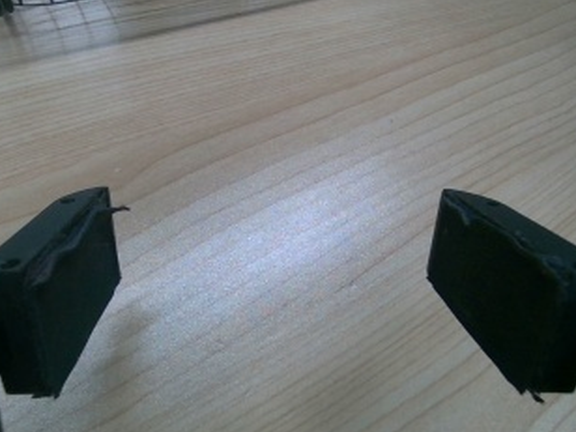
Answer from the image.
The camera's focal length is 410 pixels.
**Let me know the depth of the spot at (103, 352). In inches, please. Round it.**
4

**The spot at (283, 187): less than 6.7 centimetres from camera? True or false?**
false

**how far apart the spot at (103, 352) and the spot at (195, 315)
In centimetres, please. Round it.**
3

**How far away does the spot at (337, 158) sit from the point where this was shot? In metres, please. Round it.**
0.17

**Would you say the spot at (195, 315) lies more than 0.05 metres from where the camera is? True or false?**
true

